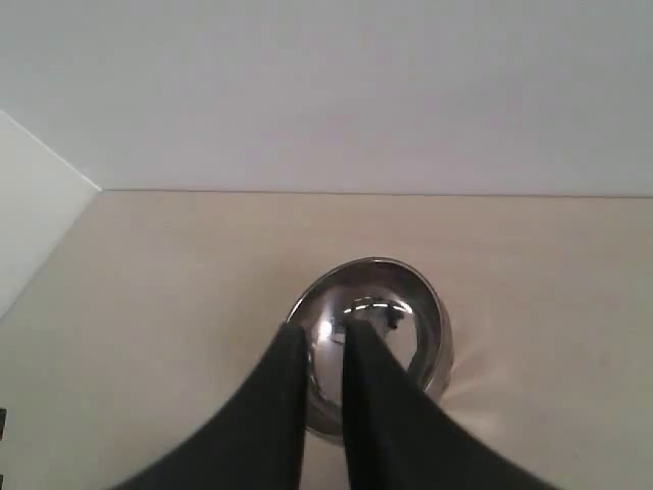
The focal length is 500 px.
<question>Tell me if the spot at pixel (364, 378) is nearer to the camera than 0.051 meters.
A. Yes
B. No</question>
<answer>B. No</answer>
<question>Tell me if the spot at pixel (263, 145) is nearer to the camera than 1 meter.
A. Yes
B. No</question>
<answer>A. Yes</answer>
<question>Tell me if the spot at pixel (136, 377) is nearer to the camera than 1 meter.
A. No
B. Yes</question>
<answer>B. Yes</answer>
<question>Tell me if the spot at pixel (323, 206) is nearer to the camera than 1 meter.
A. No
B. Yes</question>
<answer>B. Yes</answer>
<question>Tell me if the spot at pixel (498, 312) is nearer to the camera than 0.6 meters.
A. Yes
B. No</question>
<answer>A. Yes</answer>
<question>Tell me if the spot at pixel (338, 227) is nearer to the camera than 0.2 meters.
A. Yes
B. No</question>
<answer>B. No</answer>
